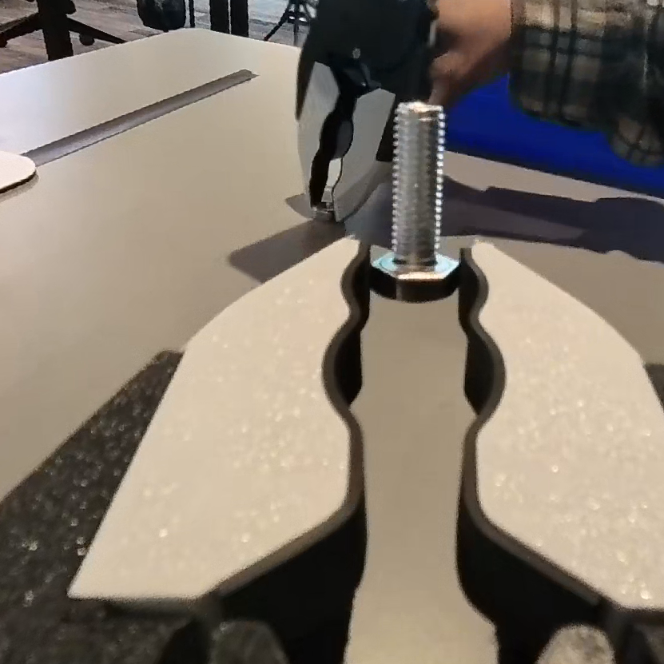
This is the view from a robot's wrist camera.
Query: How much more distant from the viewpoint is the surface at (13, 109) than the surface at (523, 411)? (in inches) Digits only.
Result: 19.0
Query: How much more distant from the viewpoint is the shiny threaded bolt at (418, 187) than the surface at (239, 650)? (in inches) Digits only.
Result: 2.4
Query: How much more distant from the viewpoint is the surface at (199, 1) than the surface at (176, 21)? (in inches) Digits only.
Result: 42.4
